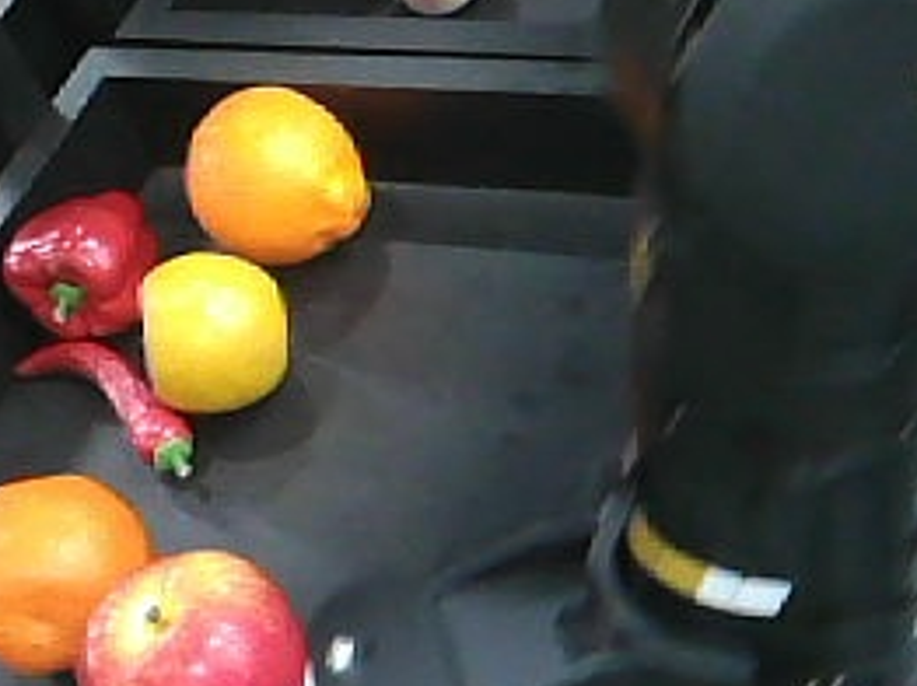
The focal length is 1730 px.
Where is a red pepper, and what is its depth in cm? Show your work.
Pixel: (75, 264)
Opposite edges: (24, 300), (155, 234)
Size in pixels = sqrt((155 - 24)^2 + (300 - 234)^2) = 147 px
Actual size ≈ 8.0 cm
Distance from the camera = focal length * actual size / size in pixels = 1730 * 8.0 / 147 = 94.1 cm
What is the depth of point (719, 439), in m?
0.30
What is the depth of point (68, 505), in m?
0.80
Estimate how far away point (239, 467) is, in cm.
89.5
